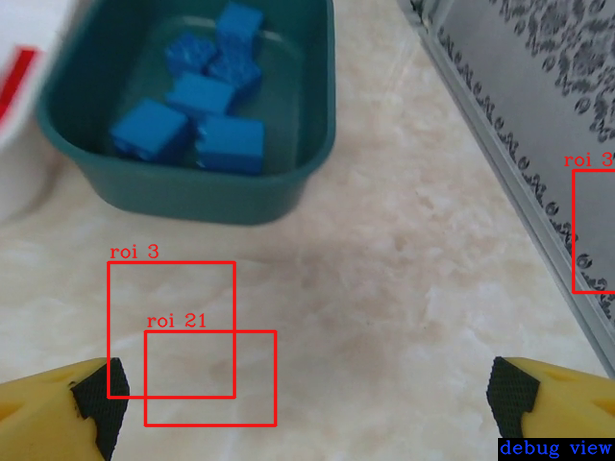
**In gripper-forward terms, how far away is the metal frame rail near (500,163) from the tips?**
0.295 m

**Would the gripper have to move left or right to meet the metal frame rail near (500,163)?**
right

